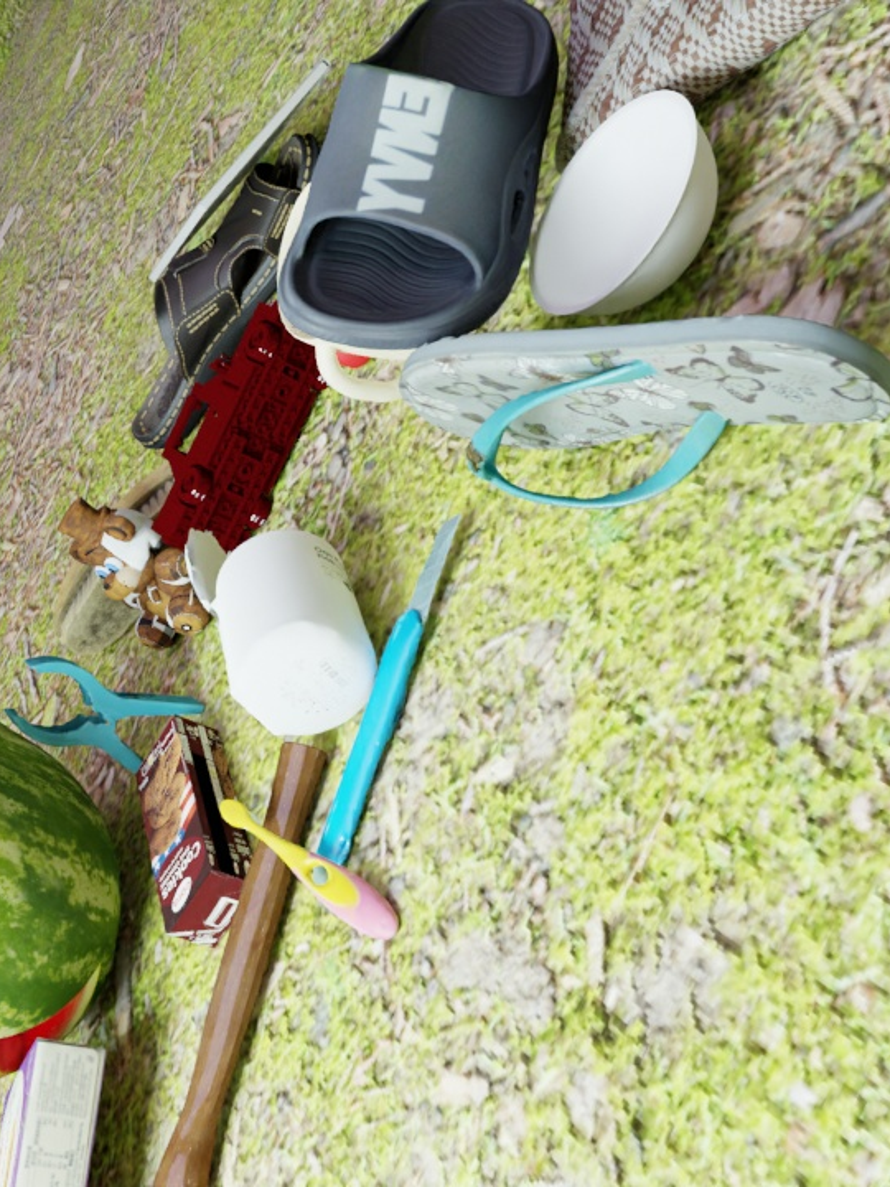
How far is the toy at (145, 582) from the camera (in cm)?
102.2
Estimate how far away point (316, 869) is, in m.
0.740
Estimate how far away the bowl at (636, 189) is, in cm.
69.9
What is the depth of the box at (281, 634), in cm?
83.8
